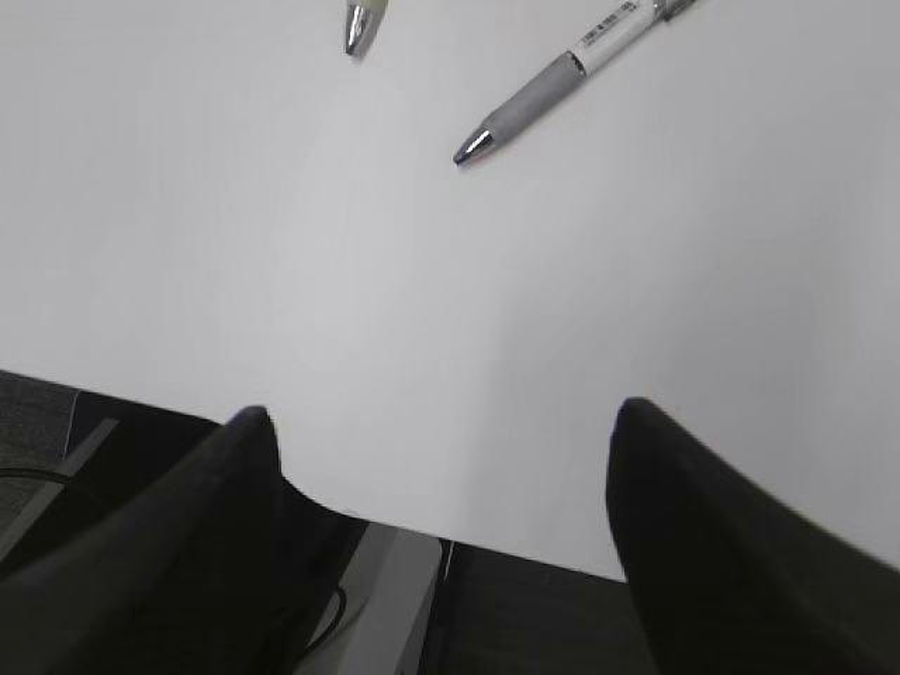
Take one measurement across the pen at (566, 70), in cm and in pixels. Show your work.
Actual size ≈ 1.2 cm
Opposite edges: (557, 58), (578, 86)
Size in the image = √((578 − 557)² + (86 − 58)²) = 35 px
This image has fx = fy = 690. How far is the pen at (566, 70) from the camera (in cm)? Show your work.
Depth = focal length × actual size / size in the image = 690 × 1.2 / 35 = 23.7 cm
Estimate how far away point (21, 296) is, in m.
0.264
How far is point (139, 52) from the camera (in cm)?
25.4
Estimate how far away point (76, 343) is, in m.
0.265
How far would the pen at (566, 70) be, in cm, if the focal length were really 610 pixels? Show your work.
Depth = focal length × actual size / size in the image = 610 × 1.2 / 35 = 20.9 cm
